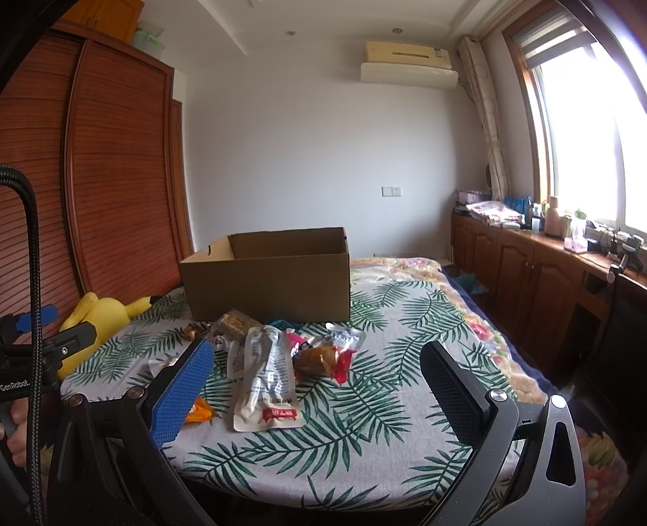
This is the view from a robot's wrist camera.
A string stretched from the point at (248, 91) to the point at (390, 197) would measure 1.65 m.
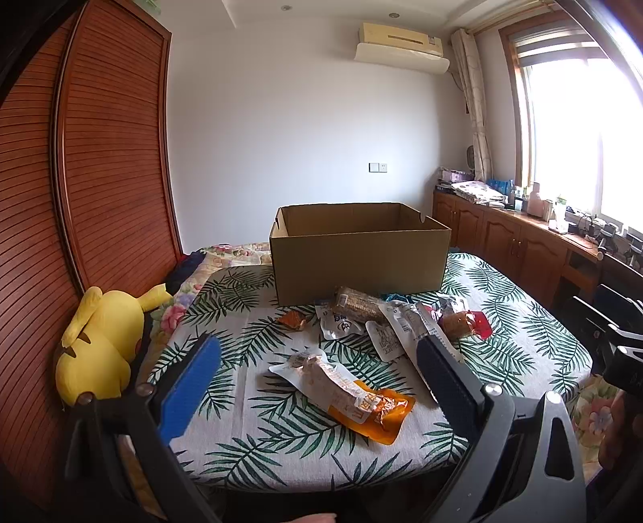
A string stretched from the point at (208, 225) to the point at (182, 101) would measure 1.23 m.
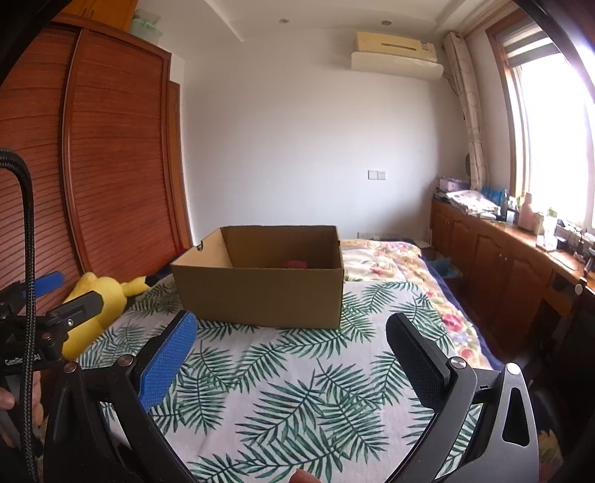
A string stretched from the point at (145, 254) to the point at (290, 400) would measure 1.11 m.
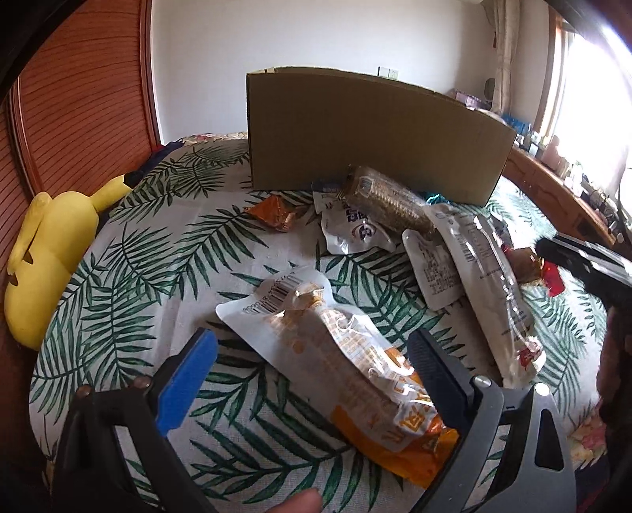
A string stretched from the point at (485, 282) to the point at (338, 395) would measure 0.13 m.
